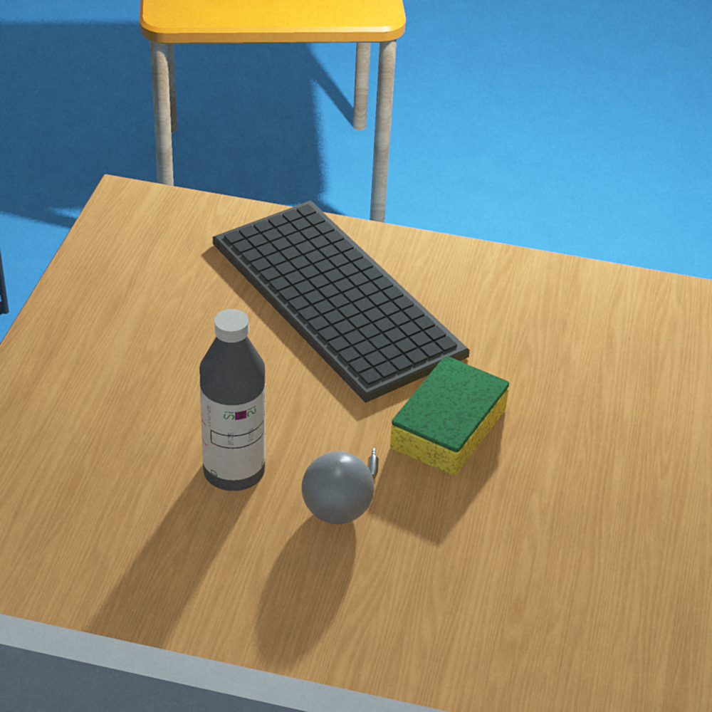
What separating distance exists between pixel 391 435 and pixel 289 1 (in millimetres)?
1325

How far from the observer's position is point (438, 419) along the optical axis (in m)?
1.52

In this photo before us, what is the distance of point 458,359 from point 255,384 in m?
0.29

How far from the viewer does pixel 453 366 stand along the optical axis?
158.0cm

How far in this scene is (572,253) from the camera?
115.41 inches

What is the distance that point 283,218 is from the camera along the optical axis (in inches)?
70.23

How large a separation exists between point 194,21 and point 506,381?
49.31 inches

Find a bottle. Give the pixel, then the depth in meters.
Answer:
[233, 406], 1.421 meters

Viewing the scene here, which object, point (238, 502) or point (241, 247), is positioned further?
point (241, 247)

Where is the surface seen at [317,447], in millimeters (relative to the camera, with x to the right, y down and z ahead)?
(-37, 89, 1542)

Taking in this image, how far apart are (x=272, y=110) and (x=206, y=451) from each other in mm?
1865

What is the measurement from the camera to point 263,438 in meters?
1.48

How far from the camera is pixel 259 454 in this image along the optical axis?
1482mm

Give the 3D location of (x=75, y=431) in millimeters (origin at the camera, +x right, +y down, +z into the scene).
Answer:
(-273, 73, 1545)

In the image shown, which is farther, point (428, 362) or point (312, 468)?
point (428, 362)

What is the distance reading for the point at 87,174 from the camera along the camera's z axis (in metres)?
3.06

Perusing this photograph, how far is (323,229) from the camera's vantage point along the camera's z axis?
1771 millimetres

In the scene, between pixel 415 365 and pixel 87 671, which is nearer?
pixel 87 671

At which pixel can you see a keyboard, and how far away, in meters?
[339,300], 1.682 meters
